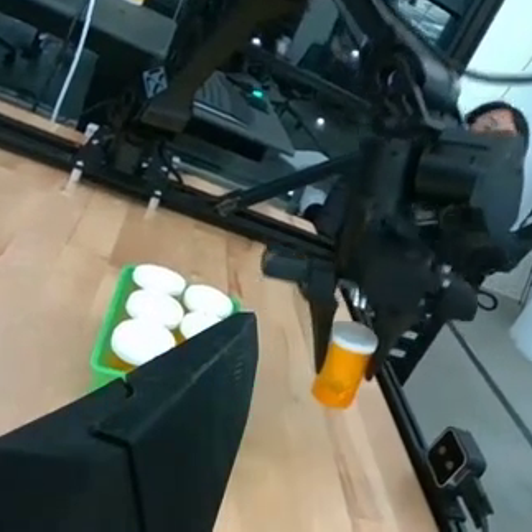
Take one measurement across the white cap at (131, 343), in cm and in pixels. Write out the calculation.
True size ≈ 4.1 cm
Edge pixels: (114, 352), (164, 327)
Size in the image = √((164 - 114)² + (352 - 327)²) = 56 px
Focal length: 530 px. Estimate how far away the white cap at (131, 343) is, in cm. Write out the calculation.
Distance from the camera = focal length · true size / size in the image = 530 · 4.1 / 56 = 38.8 cm
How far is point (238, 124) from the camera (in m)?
1.193
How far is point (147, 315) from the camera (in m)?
0.420
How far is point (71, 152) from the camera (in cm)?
76.1
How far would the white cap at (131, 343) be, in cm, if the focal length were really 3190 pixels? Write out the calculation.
Distance from the camera = focal length · true size / size in the image = 3190 · 4.1 / 56 = 233.6 cm
